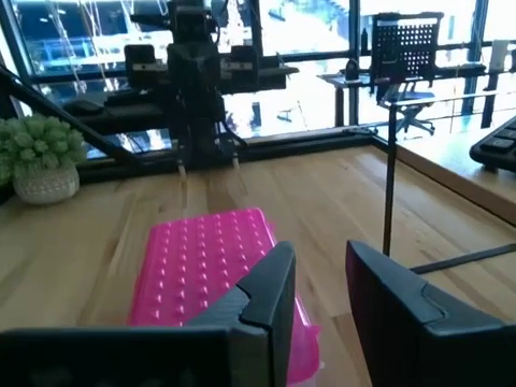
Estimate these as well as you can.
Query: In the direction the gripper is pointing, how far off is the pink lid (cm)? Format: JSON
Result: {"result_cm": 18.1}
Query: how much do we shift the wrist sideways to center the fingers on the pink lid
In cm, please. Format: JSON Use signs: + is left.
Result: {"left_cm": 8.9}
